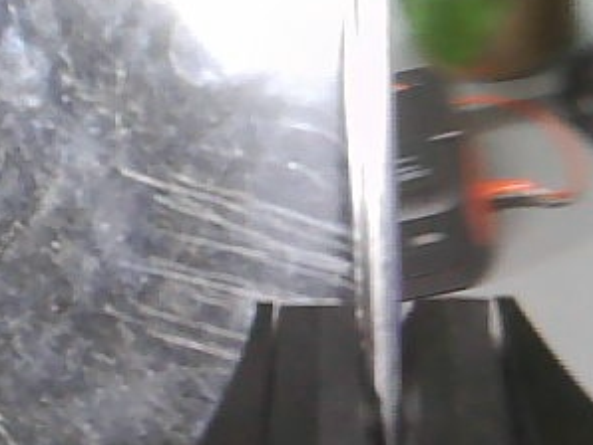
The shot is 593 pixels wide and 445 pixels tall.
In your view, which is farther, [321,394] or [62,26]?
[62,26]

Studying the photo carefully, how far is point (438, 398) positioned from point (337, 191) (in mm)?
75

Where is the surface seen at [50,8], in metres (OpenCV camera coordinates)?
(-0.047, -0.041, 0.187)

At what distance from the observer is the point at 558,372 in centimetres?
10.0

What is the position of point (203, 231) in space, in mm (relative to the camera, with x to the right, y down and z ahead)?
(-16, 1, 174)

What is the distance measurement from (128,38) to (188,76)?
0.01 m

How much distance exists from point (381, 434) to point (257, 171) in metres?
0.08

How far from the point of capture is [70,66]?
0.18 meters

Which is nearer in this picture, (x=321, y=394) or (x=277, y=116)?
(x=321, y=394)

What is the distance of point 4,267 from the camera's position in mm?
181

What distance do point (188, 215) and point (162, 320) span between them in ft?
0.06

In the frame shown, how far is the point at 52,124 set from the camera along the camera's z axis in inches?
7.21

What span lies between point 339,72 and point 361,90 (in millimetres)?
17

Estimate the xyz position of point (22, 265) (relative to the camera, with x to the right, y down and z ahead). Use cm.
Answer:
(-4.8, 0.7, 18.0)

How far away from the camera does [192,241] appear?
0.17 metres

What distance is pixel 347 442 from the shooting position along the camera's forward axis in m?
0.10

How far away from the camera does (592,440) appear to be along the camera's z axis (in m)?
0.09

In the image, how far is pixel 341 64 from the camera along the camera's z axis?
0.17m

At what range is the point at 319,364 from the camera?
0.10 m
